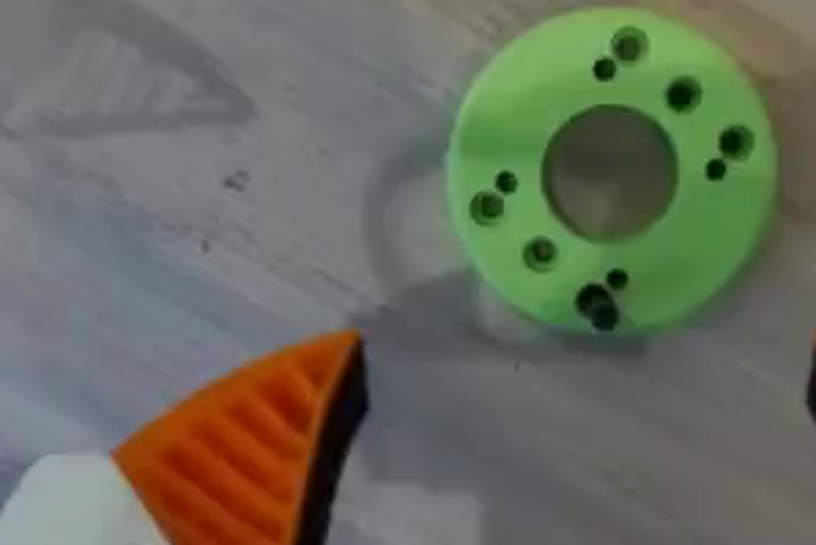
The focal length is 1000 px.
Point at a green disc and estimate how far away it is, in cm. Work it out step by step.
Pixel: (612, 56)
Opposite edges: (447, 169), (776, 169)
Size in pixels = 776 - 447 = 329 px
Actual size ≈ 8.8 cm
Distance from the camera = focal length × actual size / size in pixels = 1000 × 8.8 / 329 = 26.7 cm
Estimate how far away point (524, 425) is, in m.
0.297
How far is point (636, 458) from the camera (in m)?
0.298
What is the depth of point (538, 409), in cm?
29.6
